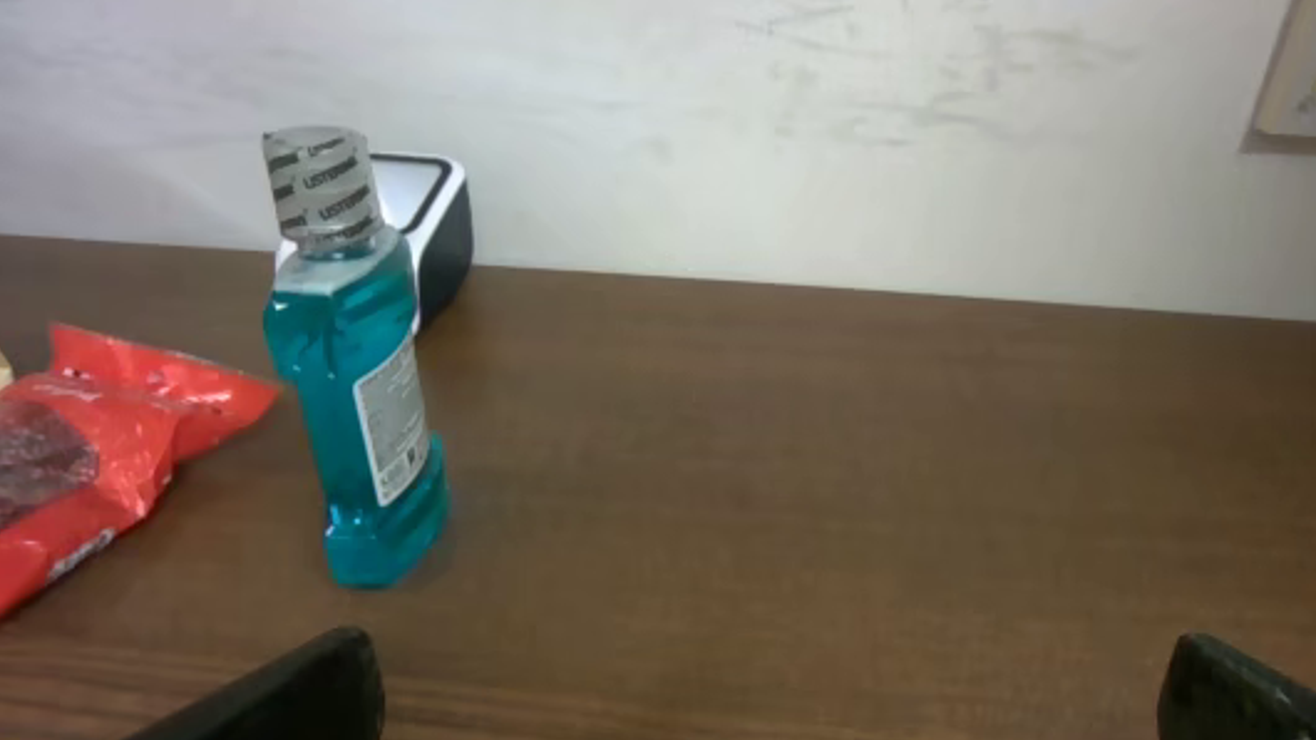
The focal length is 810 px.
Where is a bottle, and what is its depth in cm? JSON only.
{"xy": [341, 306], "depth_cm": 27.2}
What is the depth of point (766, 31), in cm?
54.8
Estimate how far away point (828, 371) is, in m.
0.516
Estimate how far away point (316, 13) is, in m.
0.548
